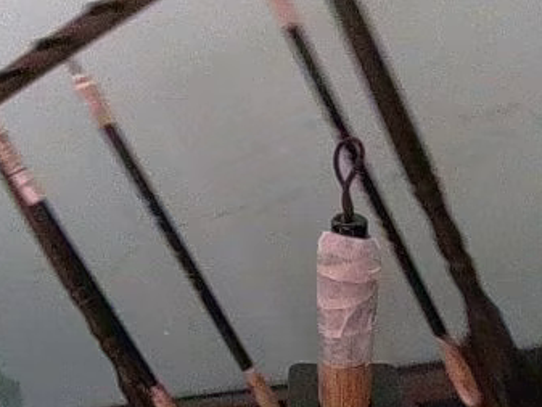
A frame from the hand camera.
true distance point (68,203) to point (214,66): 24 centimeters.
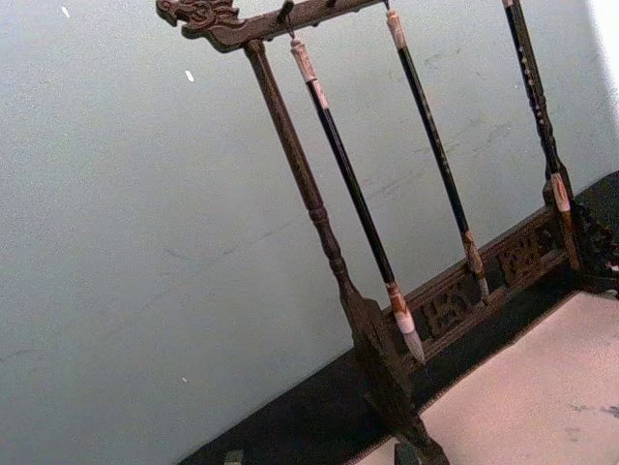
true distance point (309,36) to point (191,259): 27 centimeters.
